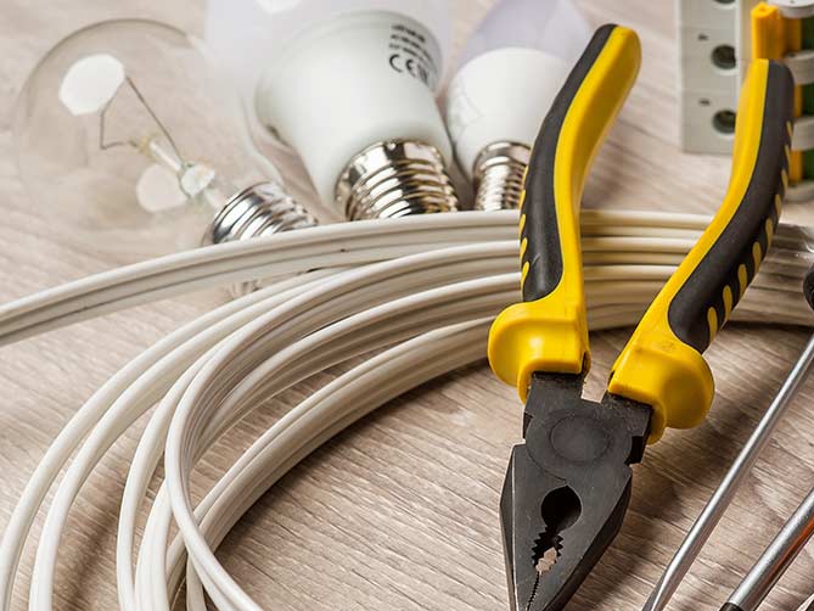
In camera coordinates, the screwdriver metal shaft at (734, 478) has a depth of 20.2 inches.
